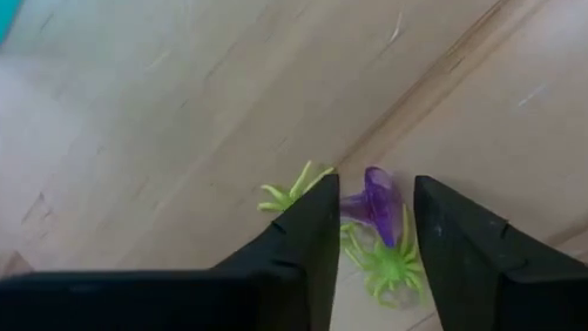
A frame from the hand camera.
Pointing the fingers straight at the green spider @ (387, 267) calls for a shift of 0.4 centimeters to the right and 2.8 centimeters down.
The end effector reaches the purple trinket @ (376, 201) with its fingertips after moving 0.1 centimeters to the left, 0.4 centimeters down and 0.2 centimeters forward.
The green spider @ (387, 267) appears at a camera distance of 12.0 centimeters.
